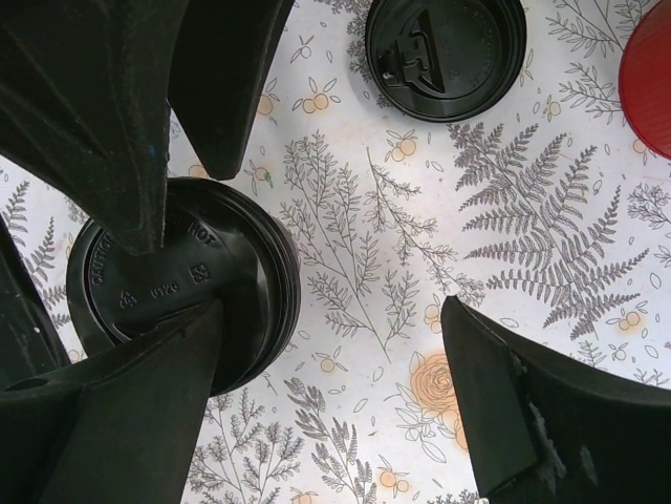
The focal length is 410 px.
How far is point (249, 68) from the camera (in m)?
0.138
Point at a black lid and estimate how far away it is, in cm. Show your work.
Position in the image: (446, 58)
Opposite edges: (368, 60), (522, 60)
Apparent size = 522 − 368 = 154 px
Actual size ≈ 8.8 cm
Depth = focal length × actual size ÷ apparent size = 410 × 8.8 ÷ 154 = 23.4 cm
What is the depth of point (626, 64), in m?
0.237
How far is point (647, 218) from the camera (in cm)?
25.0
